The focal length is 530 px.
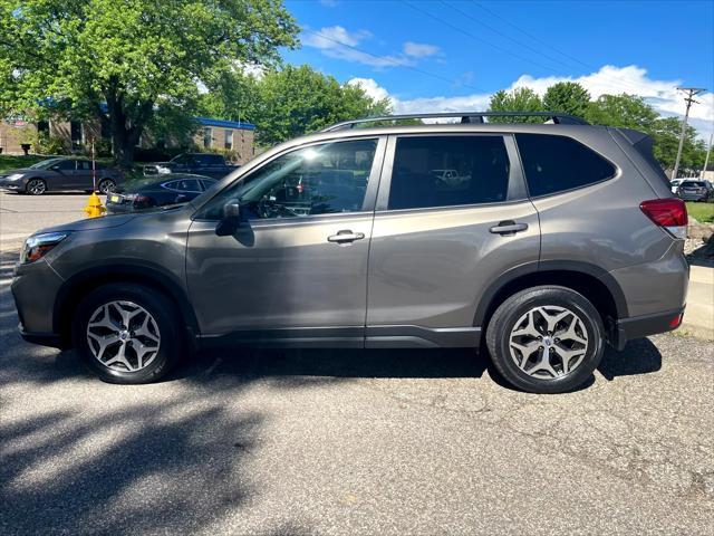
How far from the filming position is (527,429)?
3.31 metres

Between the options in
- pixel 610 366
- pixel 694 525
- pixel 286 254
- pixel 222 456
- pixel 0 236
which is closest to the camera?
pixel 694 525

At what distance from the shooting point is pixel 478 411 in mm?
3549

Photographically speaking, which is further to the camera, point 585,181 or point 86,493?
point 585,181

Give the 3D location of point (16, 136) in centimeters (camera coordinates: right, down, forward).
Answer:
(-2311, -889, 3616)

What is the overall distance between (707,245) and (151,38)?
2156 cm

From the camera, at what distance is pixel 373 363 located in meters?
4.36

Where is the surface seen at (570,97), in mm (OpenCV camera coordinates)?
(23616, -18807, 58938)

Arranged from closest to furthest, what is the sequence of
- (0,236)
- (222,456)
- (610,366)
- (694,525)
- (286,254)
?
1. (694,525)
2. (222,456)
3. (286,254)
4. (610,366)
5. (0,236)

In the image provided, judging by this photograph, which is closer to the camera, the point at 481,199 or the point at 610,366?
the point at 481,199

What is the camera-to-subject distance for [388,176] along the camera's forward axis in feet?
12.1

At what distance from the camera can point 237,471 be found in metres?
2.83

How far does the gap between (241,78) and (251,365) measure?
27.3 m

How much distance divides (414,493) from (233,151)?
2069 inches

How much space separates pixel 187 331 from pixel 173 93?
2250 cm

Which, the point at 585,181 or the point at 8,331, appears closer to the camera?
the point at 585,181

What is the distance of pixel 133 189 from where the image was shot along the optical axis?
12.2 metres

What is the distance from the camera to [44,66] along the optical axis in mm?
23219

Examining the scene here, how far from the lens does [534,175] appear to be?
3.73 meters

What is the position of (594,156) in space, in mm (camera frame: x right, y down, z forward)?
(1672, -783, 3760)

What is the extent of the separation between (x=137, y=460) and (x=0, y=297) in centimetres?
423

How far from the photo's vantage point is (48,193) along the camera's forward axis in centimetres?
2070

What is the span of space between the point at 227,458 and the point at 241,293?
1122mm
